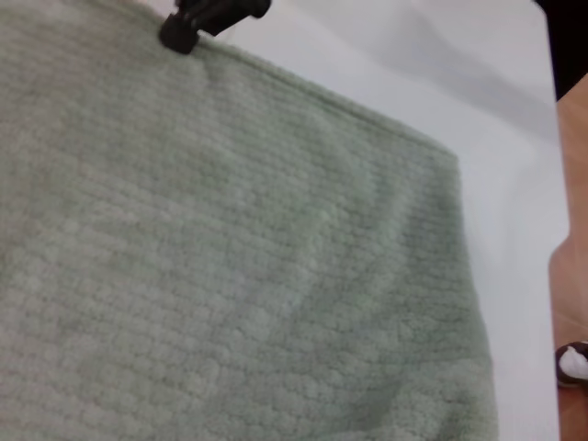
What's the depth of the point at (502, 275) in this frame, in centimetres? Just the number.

38.6

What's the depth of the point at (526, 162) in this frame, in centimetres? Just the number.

48.1

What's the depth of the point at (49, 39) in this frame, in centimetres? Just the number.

33.4

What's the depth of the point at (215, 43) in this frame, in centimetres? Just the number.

38.5

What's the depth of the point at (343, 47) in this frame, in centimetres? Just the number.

47.0

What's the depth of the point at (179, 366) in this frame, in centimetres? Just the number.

25.4

